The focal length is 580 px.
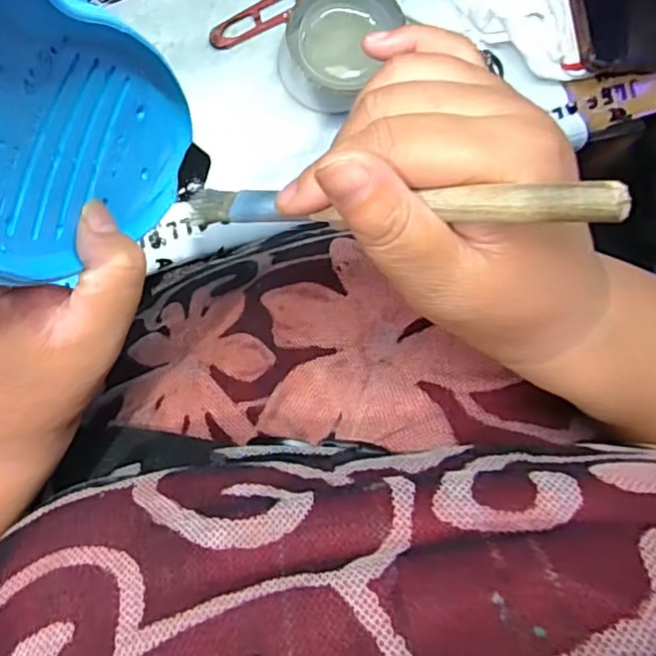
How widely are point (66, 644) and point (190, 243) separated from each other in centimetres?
30.3

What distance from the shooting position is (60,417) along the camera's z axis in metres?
0.214

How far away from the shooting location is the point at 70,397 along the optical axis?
210 mm

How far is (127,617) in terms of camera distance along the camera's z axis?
16.9 cm

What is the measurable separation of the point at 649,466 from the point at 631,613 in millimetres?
58

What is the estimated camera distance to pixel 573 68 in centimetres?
44.7

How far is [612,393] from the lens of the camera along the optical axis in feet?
0.787

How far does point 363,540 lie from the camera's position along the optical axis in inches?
7.50

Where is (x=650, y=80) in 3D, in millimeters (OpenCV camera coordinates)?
(242, -196, 484)

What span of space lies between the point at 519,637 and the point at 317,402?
112mm

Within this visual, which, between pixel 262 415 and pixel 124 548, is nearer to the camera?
pixel 124 548

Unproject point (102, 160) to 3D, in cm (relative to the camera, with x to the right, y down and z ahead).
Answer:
(-8.3, -6.1, 19.6)

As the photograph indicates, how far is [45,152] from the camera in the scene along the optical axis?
0.163m

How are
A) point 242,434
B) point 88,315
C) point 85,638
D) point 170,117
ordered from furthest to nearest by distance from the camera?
point 242,434
point 170,117
point 88,315
point 85,638

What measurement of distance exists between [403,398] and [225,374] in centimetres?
7.7

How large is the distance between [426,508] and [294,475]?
41mm

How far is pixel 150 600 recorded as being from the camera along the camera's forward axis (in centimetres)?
17.3

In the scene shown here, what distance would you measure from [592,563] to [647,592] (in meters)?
0.011

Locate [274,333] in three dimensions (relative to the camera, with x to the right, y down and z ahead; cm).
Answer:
(-2.8, 0.1, 28.3)

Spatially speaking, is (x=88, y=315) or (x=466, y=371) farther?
(x=466, y=371)

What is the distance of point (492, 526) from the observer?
197 millimetres

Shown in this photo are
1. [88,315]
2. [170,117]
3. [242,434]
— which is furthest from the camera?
[242,434]
